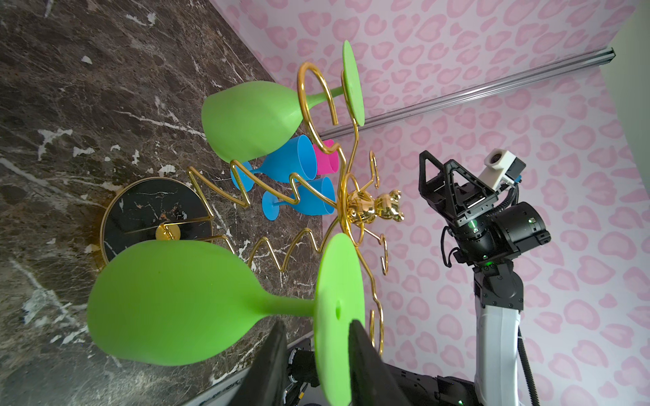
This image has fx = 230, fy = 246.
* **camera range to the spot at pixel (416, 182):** 34 in
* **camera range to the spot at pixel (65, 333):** 9 in
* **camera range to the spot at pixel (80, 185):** 10 in
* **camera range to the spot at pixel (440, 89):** 32 in
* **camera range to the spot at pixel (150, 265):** 6 in
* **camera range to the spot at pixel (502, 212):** 16 in
